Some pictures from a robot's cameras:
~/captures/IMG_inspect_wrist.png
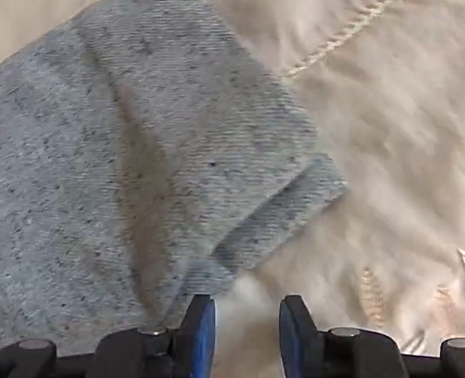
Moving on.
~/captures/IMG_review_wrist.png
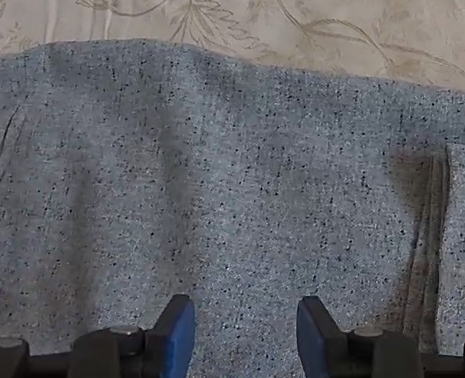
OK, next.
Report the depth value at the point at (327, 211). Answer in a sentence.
The z-distance from the camera to the point at (327, 211) is 0.263 m.

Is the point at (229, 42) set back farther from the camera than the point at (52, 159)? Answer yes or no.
Yes.

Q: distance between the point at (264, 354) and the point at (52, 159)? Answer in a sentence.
The point at (264, 354) and the point at (52, 159) are 0.164 m apart.

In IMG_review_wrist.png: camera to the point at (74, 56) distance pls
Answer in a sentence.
Looking through the camera, the point at (74, 56) is about 0.323 m away.

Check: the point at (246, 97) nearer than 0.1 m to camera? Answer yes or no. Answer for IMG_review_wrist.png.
No.

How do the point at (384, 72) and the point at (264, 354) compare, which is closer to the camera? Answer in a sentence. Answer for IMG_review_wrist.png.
Comparing the point at (384, 72) and the point at (264, 354), the smaller distance from the camera belongs to the point at (264, 354).

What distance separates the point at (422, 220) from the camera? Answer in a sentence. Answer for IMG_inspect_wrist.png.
Looking through the camera, the point at (422, 220) is about 0.154 m away.

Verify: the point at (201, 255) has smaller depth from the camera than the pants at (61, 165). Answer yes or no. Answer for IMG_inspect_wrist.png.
Yes.

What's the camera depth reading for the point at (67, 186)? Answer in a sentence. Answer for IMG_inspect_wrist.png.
Relative to the camera, the point at (67, 186) sits at a depth of 0.178 m.

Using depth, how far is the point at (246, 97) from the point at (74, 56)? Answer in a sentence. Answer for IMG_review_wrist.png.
The point at (74, 56) lies at a distance from the point at (246, 97) of about 0.118 m.

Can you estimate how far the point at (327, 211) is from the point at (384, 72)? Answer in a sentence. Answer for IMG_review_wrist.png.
The distance of the point at (384, 72) from the point at (327, 211) is about 0.101 m.

